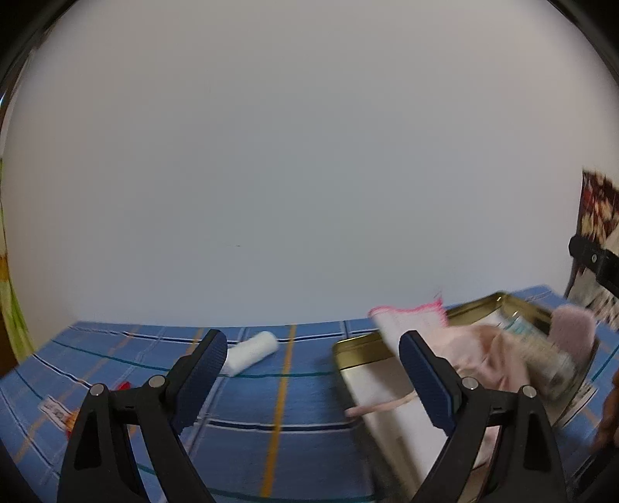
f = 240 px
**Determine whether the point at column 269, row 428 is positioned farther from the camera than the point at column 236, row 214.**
No.

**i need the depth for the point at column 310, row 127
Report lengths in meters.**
0.303m.

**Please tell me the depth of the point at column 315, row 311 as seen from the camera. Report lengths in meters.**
0.370m.

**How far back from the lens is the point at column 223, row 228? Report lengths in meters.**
0.339m.

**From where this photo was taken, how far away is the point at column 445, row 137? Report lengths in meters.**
0.301m.

